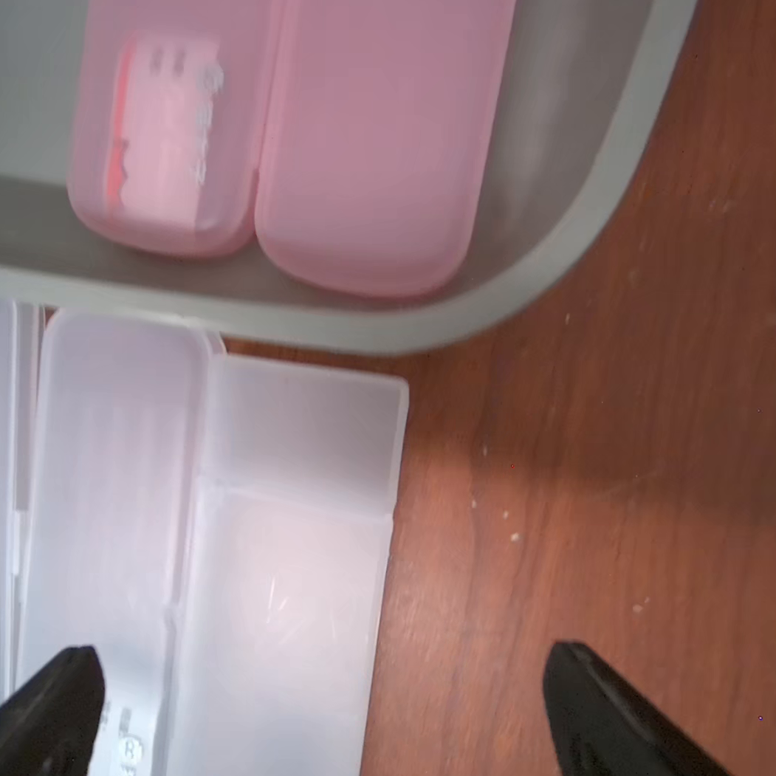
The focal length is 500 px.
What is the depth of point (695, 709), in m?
0.170
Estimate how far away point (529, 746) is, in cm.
18.1
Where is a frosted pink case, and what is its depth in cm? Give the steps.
Pixel: (396, 34)
Edge pixels: (271, 95), (489, 135)
Size in pixels = √((489 − 271)² + (135 − 95)²) = 222 px
True size ≈ 7.1 cm
Distance = focal length × true size / size in pixels = 500 × 7.1 / 222 = 16.0 cm
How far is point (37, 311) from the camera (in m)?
0.202
